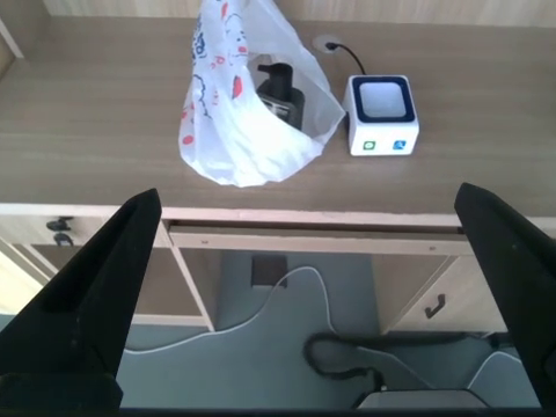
Prompt: Find the distance between the dark pump bottle located at (277,94) and the camera.
a) 31.0 cm b) 19.4 cm c) 49.5 cm d) 78.9 cm
Response: c

Prompt: Find the distance between the wooden counter located at (52,162) and the camera.
a) 23.6 cm b) 15.5 cm c) 36.0 cm d) 54.9 cm
Response: d

Prompt: Find the distance between the small white barcode scanner located at (381,110) and the camera.
a) 92.6 cm b) 55.3 cm
Response: b

Prompt: Find the distance between the spot at pixel (270,161) and the camera.
a) 30.0 cm b) 18.4 cm c) 49.1 cm d) 11.2 cm
Response: c

Prompt: Find the distance between the white shopping bag located at (236,127) and the camera.
a) 80.1 cm b) 27.9 cm c) 47.2 cm d) 135.9 cm
Response: c

Prompt: Find the distance between the spot at pixel (511,124) and the camera.
a) 64.7 cm b) 96.4 cm
Response: a

Prompt: Can you tell if the spot at pixel (33,196) is closer to the camera than the spot at pixel (349,327)?
a) No b) Yes
Response: b

Prompt: depth of the spot at pixel (388,294)
a) 469.1 cm b) 222.8 cm c) 105.8 cm d) 987.9 cm
Response: c

